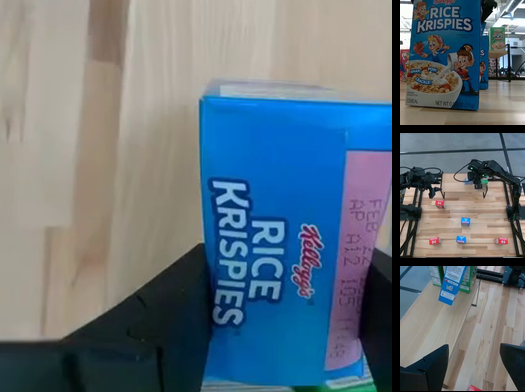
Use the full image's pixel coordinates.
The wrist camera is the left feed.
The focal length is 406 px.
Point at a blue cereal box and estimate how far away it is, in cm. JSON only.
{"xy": [297, 221], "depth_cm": 8.8}
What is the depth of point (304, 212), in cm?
8.7
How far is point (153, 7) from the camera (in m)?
0.230
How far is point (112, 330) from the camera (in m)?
0.061
